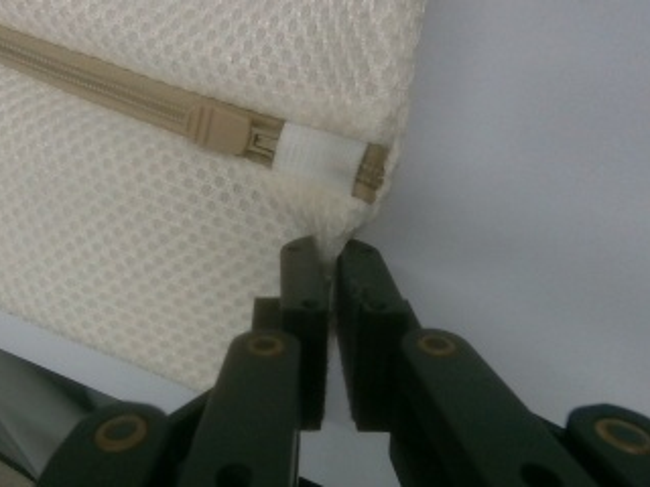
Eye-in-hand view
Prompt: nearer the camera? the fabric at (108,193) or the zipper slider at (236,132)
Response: zipper slider

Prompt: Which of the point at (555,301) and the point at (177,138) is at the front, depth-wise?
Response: point at (177,138)

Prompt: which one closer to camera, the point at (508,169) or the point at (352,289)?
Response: point at (352,289)

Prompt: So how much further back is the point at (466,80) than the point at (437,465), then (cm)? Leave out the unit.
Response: 7.0

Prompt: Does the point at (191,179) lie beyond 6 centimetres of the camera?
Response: yes

